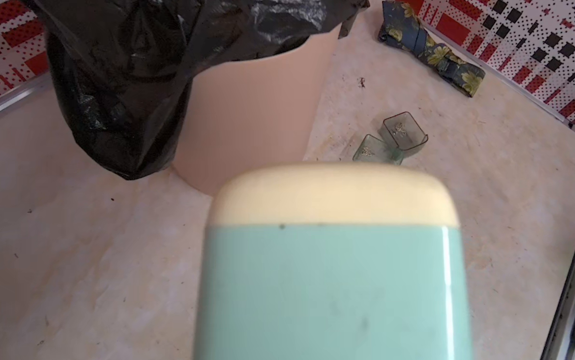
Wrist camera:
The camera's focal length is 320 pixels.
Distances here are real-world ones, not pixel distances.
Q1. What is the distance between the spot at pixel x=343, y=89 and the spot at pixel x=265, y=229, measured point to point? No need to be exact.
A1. They're about 0.50 meters apart.

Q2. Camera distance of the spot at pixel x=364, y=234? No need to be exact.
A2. Maybe 0.06 meters.

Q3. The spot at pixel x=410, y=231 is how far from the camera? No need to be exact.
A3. That's 0.06 meters.

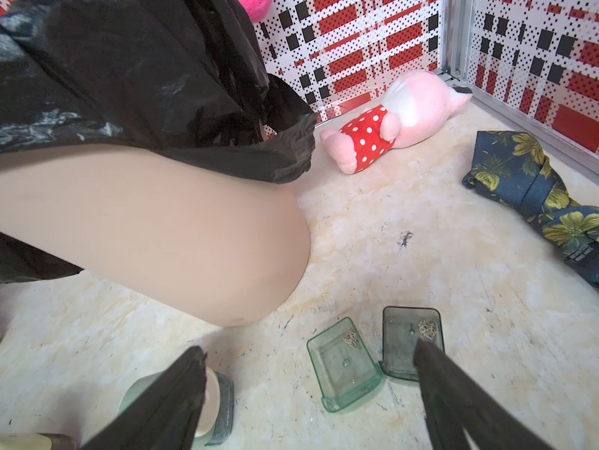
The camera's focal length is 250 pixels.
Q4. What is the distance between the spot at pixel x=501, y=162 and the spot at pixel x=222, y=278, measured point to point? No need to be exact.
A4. They're about 0.32 meters apart.

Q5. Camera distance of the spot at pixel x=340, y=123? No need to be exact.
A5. Maybe 0.52 meters.

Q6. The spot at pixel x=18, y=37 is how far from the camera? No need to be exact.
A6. That's 0.09 meters.

